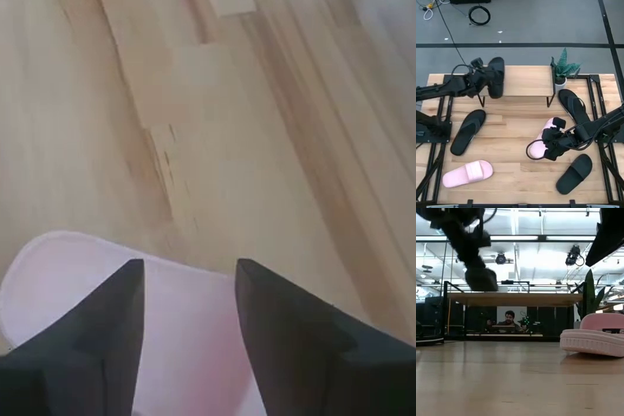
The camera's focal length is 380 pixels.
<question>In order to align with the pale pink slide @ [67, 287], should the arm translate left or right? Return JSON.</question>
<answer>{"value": "left"}</answer>
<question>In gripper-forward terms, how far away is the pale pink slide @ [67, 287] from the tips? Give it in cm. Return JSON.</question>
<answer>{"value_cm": 9.1}</answer>
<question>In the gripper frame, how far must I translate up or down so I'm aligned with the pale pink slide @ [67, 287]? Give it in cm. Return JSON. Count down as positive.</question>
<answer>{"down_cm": 6.4}</answer>
